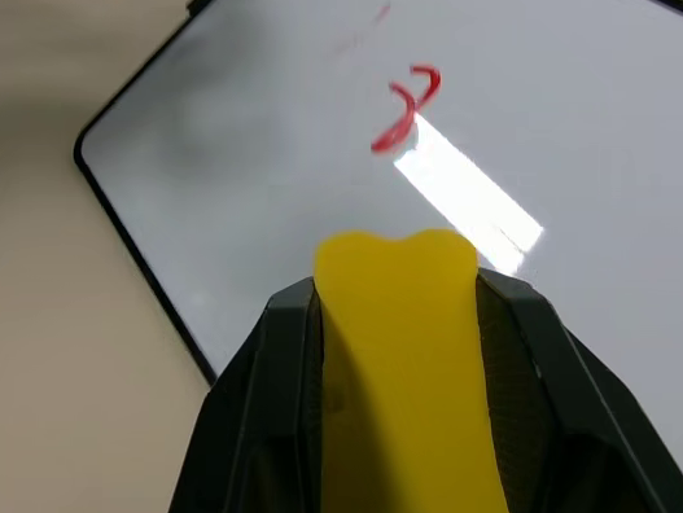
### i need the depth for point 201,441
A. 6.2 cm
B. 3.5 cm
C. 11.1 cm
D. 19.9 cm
A. 6.2 cm

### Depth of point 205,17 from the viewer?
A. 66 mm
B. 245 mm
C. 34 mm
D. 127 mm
B. 245 mm

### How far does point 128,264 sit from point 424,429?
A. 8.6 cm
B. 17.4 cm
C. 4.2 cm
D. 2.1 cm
B. 17.4 cm

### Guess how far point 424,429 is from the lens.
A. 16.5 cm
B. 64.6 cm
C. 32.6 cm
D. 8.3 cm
D. 8.3 cm

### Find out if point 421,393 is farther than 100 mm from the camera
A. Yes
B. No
B. No

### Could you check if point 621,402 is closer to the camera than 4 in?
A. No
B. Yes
B. Yes

